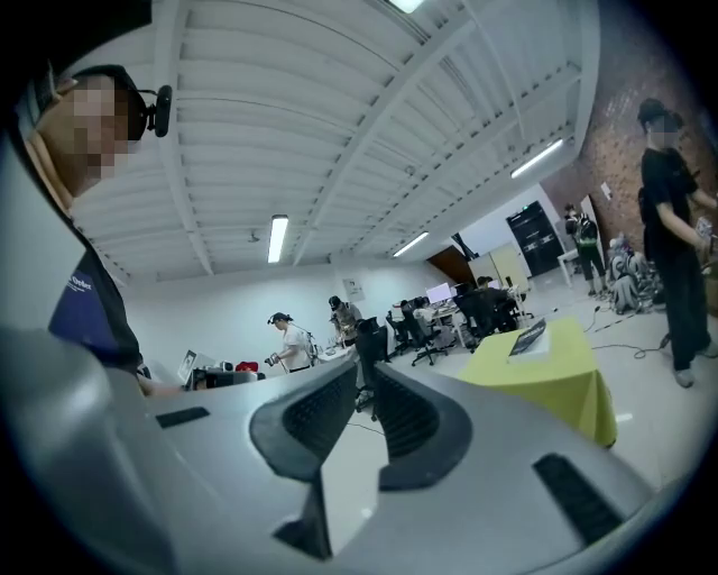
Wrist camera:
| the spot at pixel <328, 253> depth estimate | 419 centimeters |
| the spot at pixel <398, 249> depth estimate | 451 centimeters |
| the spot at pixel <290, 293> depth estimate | 350 centimeters |
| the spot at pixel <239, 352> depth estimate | 266 centimeters |
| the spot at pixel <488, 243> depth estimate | 601 centimeters |
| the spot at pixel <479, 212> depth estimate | 361 centimeters |
